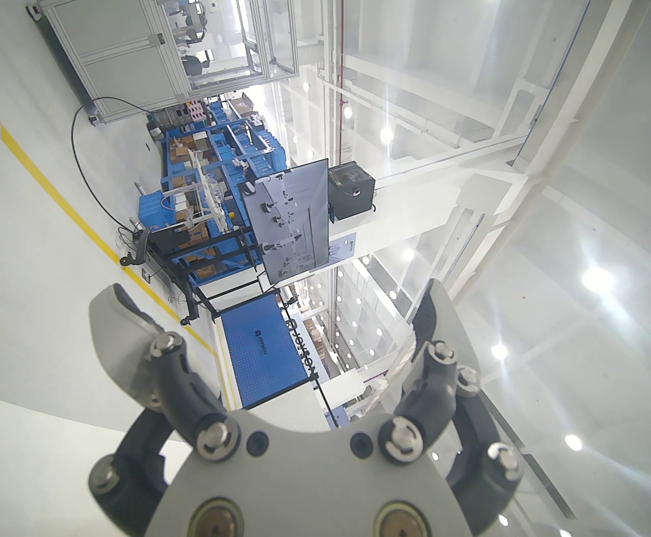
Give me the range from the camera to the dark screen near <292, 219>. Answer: around 2.33 meters
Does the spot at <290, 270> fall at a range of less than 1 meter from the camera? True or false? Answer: false
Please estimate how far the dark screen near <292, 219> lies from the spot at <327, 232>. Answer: around 0.49 meters
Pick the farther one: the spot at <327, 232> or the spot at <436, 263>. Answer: the spot at <436, 263>
